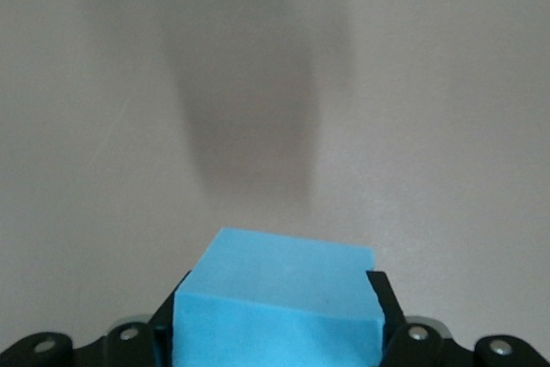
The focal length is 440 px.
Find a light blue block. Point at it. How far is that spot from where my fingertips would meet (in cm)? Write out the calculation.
Where the fingertips would meet: at (286, 310), depth: about 16.4 cm
Light blue block: at (278, 321), depth: about 11.3 cm
Ahead = object depth - fingertip depth = 11.3 - 16.4 = -5.1 cm
Right of the fingertips: about 0.1 cm
Down from the fingertips: about -1.7 cm
Straight-line distance = sqrt(ahead^2 + right^2 + down^2) = sqrt((-5.1)^2 + 0.1^2 + (-1.7)^2) = 5.4 cm
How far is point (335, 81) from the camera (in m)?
0.257
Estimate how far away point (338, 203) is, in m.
0.272
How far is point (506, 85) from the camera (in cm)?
25.8
